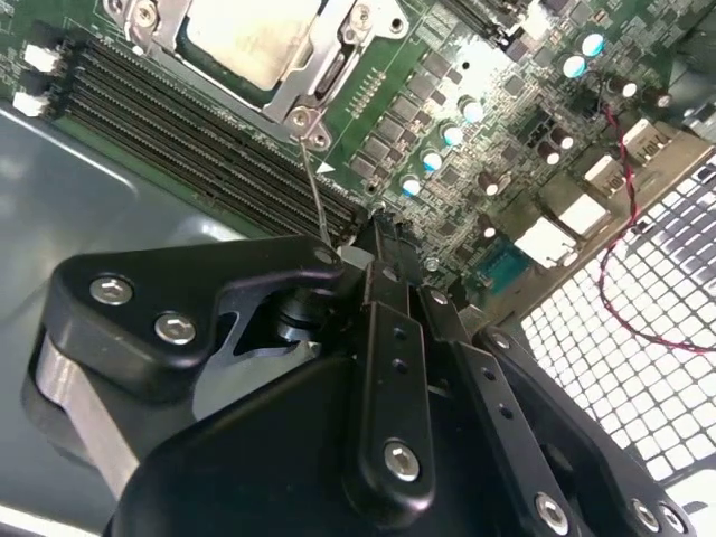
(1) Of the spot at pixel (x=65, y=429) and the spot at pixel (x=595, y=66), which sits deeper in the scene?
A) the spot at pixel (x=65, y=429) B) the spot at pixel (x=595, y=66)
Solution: B) the spot at pixel (x=595, y=66)
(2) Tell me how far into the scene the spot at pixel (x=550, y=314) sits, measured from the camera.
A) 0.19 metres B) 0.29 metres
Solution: A) 0.19 metres
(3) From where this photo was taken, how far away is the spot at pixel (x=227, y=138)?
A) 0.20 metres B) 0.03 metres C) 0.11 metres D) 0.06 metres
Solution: A) 0.20 metres
